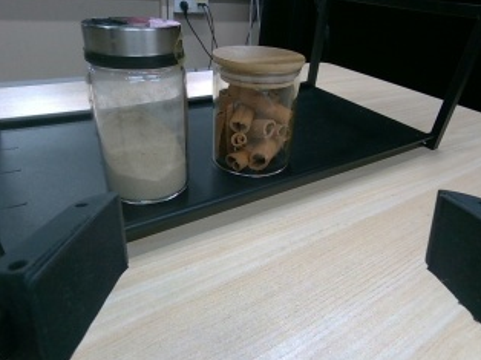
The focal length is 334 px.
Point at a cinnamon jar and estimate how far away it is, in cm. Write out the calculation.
Position in the image: (254, 111)
Edges: (258, 46), (258, 177)
Size in pixels = 177 - 46 = 131 px
Real size: about 12.4 cm
Distance = focal length * real size / size in pixels = 334 * 12.4 / 131 = 31.6 cm
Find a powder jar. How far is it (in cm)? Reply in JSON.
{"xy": [137, 111], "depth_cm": 22.9}
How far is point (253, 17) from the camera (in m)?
2.16
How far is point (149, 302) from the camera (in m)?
0.20
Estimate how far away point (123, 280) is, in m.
0.21
